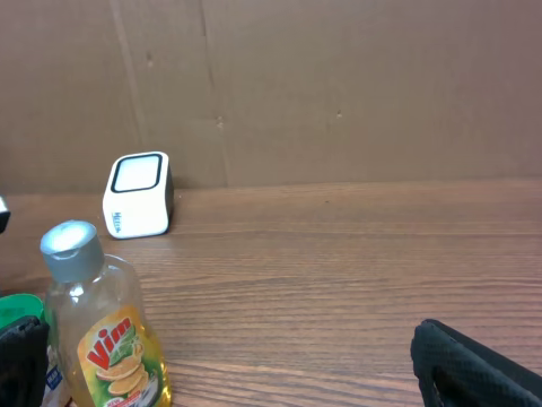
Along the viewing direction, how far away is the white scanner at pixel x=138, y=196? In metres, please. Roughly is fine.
~0.50 m

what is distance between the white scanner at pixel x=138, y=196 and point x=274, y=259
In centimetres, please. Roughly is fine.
~21 cm

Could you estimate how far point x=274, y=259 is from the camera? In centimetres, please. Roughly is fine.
~44 cm

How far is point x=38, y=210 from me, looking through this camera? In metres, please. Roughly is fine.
~0.63 m

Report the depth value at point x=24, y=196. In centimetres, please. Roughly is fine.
~70 cm

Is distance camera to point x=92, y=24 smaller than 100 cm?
Yes

